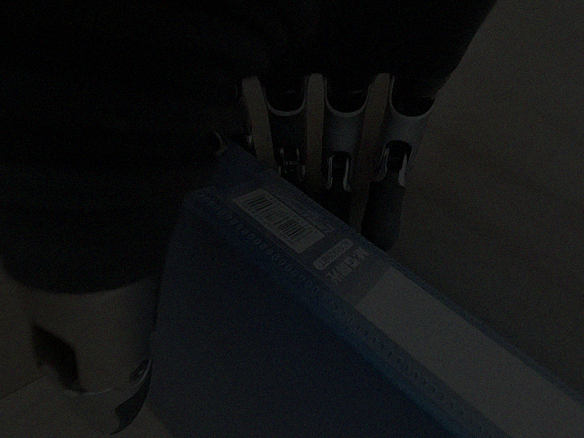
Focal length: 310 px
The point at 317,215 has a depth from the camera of 11.7 cm.
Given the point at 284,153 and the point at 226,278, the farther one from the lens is the point at 284,153.
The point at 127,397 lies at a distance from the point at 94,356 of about 2.0 cm.
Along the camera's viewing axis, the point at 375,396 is 9.0 cm out.
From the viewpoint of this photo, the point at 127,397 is 7.5 cm away.
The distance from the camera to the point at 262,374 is 11.6 cm.
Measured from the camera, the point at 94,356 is 6.3 cm away.
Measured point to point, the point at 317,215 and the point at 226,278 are 4.1 cm apart.
